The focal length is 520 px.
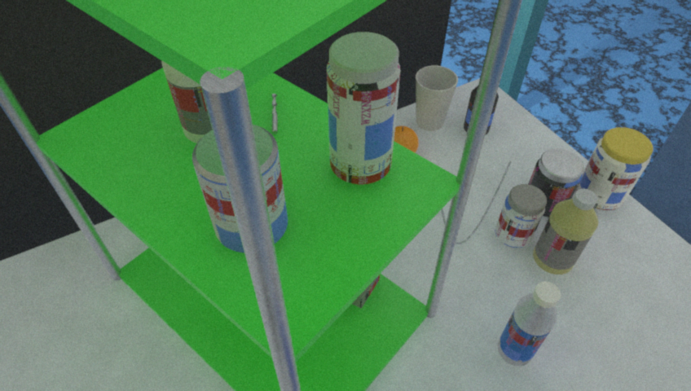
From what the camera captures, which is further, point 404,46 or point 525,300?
point 404,46

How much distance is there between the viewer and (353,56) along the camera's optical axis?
46.6cm

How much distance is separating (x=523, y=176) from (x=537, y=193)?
0.170m

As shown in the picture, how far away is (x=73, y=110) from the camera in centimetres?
93.4

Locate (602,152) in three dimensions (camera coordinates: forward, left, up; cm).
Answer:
(86.8, -43.1, 7.2)

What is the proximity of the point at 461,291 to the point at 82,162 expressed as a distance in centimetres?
57.3

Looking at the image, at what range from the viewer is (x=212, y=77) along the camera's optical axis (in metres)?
0.213

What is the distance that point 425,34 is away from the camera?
1.251 meters

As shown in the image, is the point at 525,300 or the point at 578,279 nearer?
the point at 525,300

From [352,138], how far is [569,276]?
0.525 m

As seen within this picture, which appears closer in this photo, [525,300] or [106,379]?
[525,300]

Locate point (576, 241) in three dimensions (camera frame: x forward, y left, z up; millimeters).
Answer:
(777, -346, -69)

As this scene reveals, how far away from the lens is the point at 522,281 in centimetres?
83.9

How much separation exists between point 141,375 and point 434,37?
38.59 inches

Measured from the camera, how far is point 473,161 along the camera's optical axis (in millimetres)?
537

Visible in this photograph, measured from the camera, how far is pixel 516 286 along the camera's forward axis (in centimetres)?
83.4

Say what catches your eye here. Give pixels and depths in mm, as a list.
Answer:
- bottle [529,324]: 663 mm
- jar [362,106]: 478 mm

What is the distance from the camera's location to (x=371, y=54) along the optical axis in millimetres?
469
